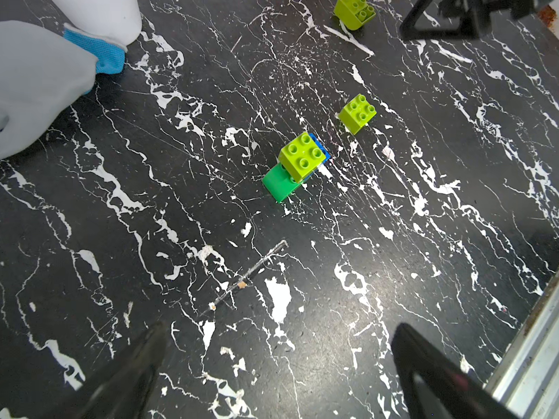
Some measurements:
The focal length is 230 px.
<question>Say which is nearer to the lens: the point at [383, 287] or the point at [503, 172].</question>
<answer>point at [383, 287]</answer>
<question>Please report the distance between the lens and the point at [23, 87]. Use mm. A rough figure will do.</question>
<answer>216</answer>
<question>the point at [198, 76] further from lens than the point at [341, 27]
True or false?</question>
<answer>False.</answer>
<question>How far into the scene is the point at [502, 289], counting from the camera (mm)? A rough figure will do.</question>
<answer>287</answer>
